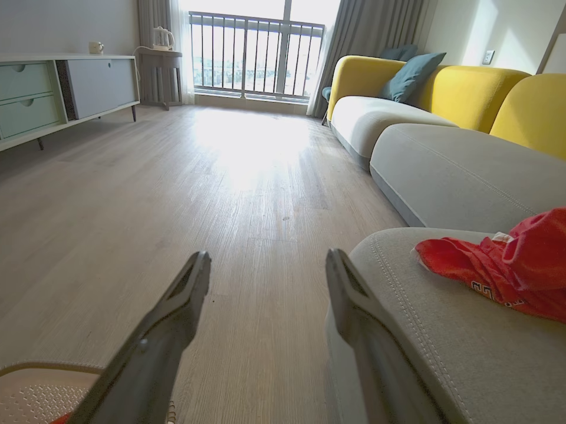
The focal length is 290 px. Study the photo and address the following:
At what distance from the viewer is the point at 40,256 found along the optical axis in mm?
828

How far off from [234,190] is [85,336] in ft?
2.877

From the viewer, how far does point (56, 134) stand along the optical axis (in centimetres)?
187.9

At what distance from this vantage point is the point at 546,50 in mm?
1575

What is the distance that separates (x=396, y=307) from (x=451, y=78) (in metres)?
2.035

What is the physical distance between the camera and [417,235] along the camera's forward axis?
46.2cm

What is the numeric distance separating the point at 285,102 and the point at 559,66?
8.091ft

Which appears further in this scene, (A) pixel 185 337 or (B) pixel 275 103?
(B) pixel 275 103

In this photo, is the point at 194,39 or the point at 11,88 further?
the point at 194,39

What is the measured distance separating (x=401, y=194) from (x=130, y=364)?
4.164 ft

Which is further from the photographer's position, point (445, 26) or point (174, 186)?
point (445, 26)

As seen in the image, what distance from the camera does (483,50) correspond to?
207.8 cm

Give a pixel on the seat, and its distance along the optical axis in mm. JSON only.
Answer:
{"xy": [466, 354], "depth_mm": 283}

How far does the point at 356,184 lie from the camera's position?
161.4 centimetres

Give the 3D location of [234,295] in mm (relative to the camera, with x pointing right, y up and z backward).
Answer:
(-132, -227, -779)

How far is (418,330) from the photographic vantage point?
0.320 meters

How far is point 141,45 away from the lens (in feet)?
9.972

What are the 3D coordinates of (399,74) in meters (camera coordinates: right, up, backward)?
(0.938, 1.113, -2.397)

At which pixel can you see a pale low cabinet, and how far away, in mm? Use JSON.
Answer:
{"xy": [6, 100], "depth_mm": 1138}

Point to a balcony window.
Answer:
(254,53)

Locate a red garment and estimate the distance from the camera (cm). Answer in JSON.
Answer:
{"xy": [542, 265], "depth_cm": 28.8}
